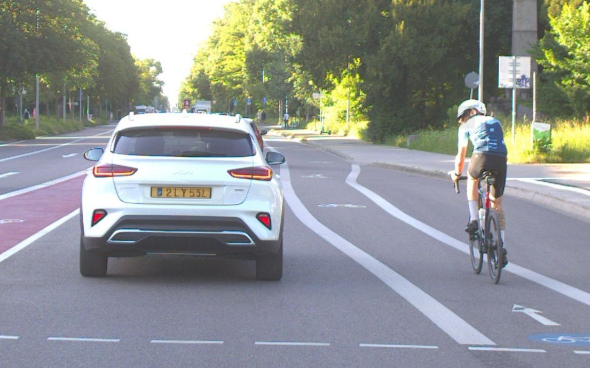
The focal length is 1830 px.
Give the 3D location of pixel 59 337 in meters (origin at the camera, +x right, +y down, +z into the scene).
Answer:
(-1.57, 1.02, 12.18)

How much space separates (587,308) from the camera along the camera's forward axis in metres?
15.1

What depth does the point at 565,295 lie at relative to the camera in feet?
52.6

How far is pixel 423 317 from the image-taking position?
13.9 meters

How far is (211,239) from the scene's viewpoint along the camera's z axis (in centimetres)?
1507

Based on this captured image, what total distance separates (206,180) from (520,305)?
2.76 metres

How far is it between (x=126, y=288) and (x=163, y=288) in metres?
0.32

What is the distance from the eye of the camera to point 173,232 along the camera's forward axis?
49.5ft

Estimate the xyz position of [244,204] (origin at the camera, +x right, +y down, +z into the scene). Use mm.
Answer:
(-418, 169, 15155)

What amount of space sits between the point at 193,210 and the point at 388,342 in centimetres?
327

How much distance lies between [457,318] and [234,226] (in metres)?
2.19

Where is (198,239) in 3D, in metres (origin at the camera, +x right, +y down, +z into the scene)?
(-0.79, 0.45, 15.02)

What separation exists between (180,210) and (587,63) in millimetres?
66746

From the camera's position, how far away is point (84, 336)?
40.2ft

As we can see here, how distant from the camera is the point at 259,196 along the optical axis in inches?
599

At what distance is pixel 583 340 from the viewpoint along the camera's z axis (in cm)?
1279

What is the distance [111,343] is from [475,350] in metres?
2.39

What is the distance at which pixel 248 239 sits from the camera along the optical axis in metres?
15.1
